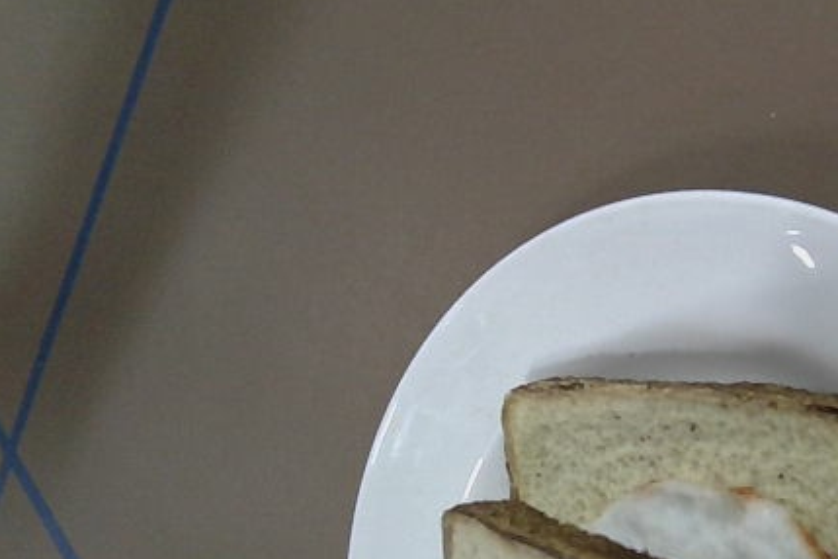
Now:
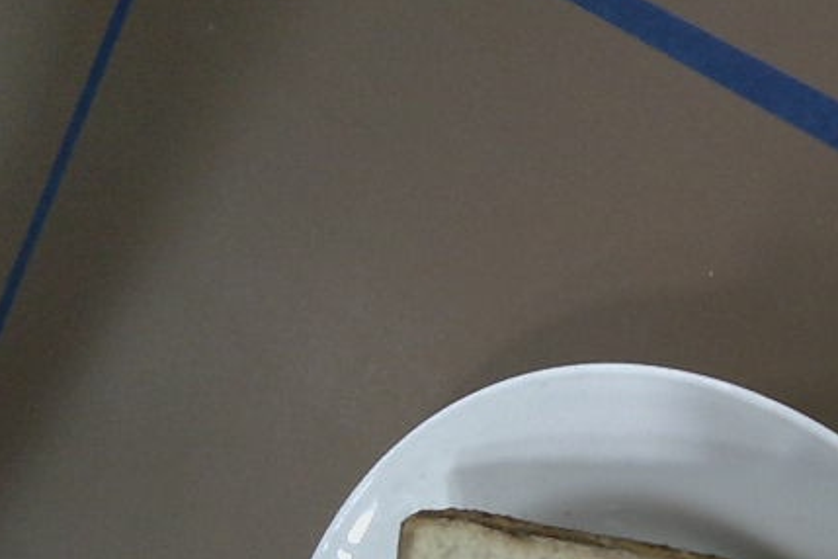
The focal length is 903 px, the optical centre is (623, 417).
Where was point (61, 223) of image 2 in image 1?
[141, 121]
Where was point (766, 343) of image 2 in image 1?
[829, 180]
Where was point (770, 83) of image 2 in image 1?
out of view
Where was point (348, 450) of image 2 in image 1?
[423, 318]
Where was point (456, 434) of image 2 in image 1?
[527, 282]
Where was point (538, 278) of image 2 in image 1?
[602, 135]
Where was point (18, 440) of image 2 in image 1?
[112, 333]
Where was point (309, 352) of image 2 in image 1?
[382, 226]
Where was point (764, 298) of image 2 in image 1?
[827, 135]
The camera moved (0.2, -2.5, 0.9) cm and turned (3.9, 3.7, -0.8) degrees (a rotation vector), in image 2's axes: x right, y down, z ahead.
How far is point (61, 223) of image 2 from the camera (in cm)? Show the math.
Match in image 1: (141, 121)
Lens distortion: small
Without the rotation = (141, 121) rotated by (-3.9, -3.7, 0.8) degrees = (78, 171)
Disparity in y = 171 − 223 = -52 px
Pixels from centre = 171 − 417 = -246 px
Depth = (focal length × move down − pixels from centre × move ahead) ÷ disparity = (903 × (-2.5) − (-246) × 0.9) ÷ (-52) = (-2257.5 − (-221.4)) ÷ (-52) = -2036.1 ÷ (-52) = 39.2 cm
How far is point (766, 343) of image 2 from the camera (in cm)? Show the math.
Match in image 1: (829, 180)
Lens distortion: small
Without the rotation = (829, 180) rotated by (-3.9, -3.7, 0.8) degrees = (769, 250)
Disparity in y = 250 − 343 = -93 px
Pixels from centre = 250 − 417 = -167 px
Depth = (focal length × move down − pixels from centre × move ahead) ÷ disparity = (903 × (-2.5) − (-167) × 0.9) ÷ (-93) = (-2257.5 − (-150.3)) ÷ (-93) = -2107.2 ÷ (-93) = 22.7 cm
